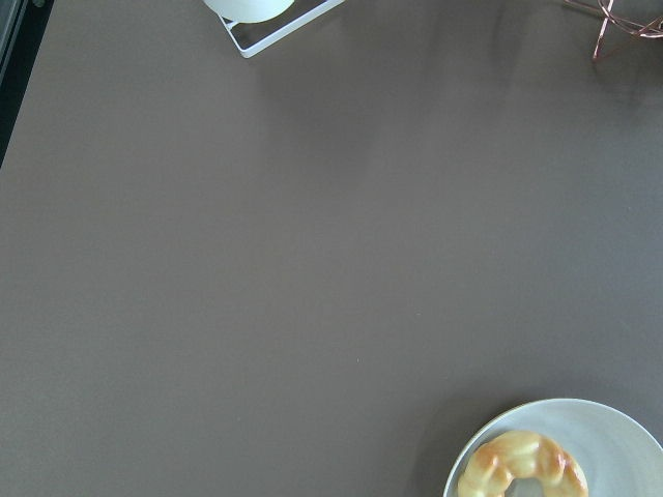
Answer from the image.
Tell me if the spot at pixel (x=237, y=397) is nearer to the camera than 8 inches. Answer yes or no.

no

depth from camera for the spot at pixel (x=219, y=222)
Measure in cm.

40.6 centimetres

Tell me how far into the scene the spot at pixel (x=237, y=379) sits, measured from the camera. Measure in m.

0.407 metres

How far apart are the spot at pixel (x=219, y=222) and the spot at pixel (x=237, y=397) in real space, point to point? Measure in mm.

149 millimetres

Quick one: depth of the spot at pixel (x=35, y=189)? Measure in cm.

40.4 centimetres

